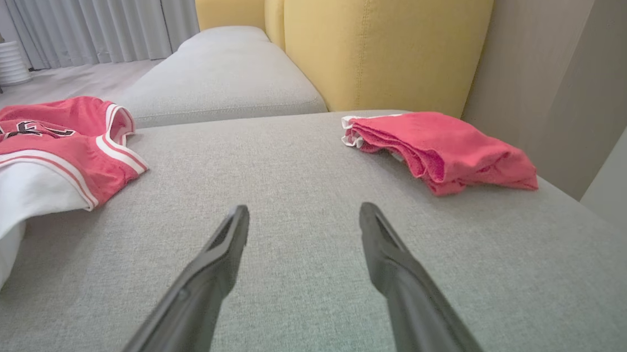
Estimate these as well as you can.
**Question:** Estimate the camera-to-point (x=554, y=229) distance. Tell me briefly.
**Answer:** In this image, the depth of point (x=554, y=229) is roughly 24.6 centimetres.

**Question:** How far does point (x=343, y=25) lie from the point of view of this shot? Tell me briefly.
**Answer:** The camera sees point (x=343, y=25) at a depth of 62.3 centimetres.

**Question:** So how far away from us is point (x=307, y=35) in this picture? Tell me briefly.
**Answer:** The depth of point (x=307, y=35) is 97.7 centimetres.

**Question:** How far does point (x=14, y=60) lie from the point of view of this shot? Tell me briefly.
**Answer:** The camera is separated from point (x=14, y=60) by 239.5 centimetres.

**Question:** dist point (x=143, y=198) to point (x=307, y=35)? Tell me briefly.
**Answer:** Straight-line distance, point (x=143, y=198) to point (x=307, y=35): 89.6 centimetres.

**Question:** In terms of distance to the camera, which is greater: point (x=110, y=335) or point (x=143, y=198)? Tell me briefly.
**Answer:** Between point (x=110, y=335) and point (x=143, y=198), the one lying at greater depth is point (x=143, y=198).

